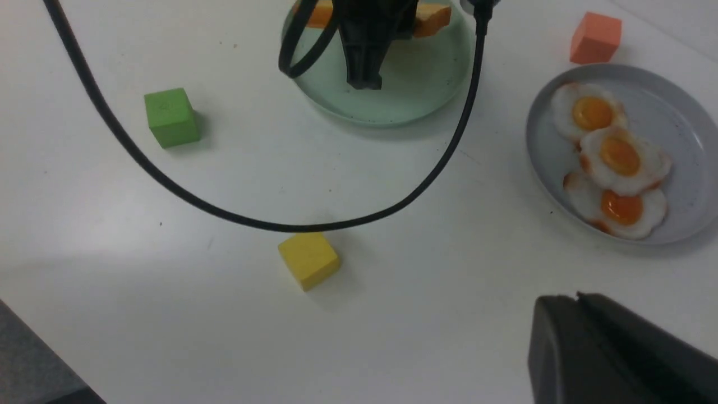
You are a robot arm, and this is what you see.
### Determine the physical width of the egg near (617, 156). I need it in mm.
Best guess: 80 mm.

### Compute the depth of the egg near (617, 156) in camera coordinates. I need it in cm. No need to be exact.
The depth is 46 cm.

